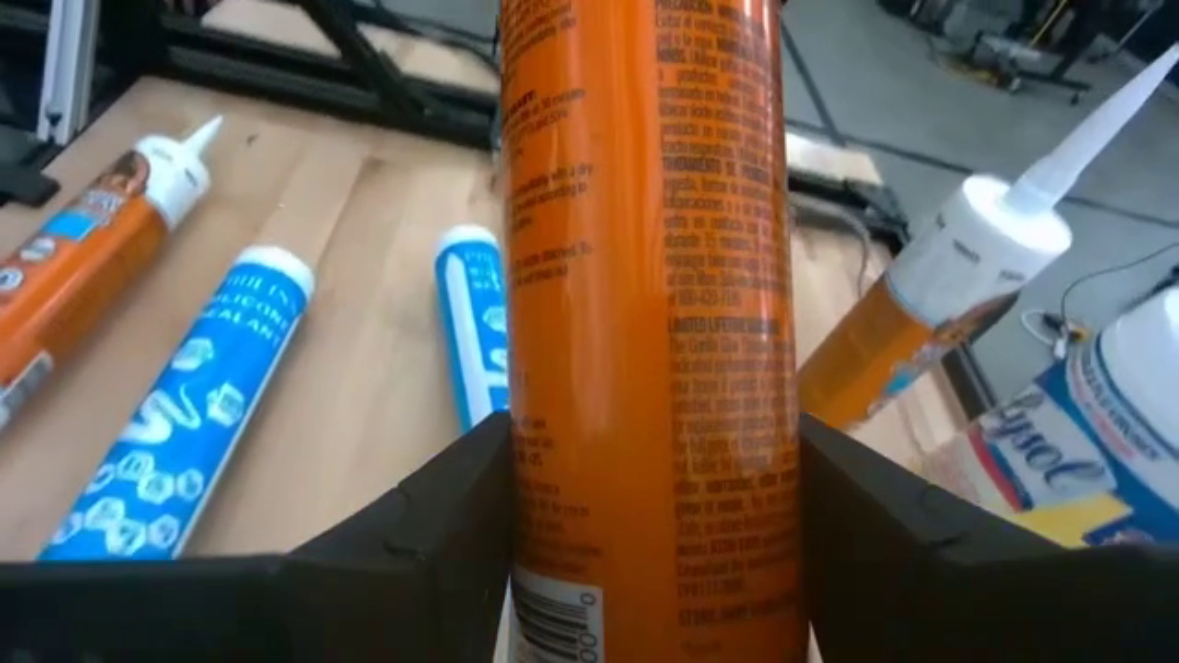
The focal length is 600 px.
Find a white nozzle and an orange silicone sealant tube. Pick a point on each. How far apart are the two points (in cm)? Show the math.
White nozzle: pixel (1045, 183), depth ≈ 20.5 cm
Orange silicone sealant tube: pixel (656, 573), depth ≈ 7.6 cm
Offset in the image plane ≈ 17.2 cm
Depth offset = 20.5 - 7.6 = 12.9 cm
Distance = √(offset in the image plane² + depth offset²) = √(17.2² + 12.9²) = 21.5 cm
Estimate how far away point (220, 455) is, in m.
0.29
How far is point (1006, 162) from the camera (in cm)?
305.9
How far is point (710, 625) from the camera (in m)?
0.08
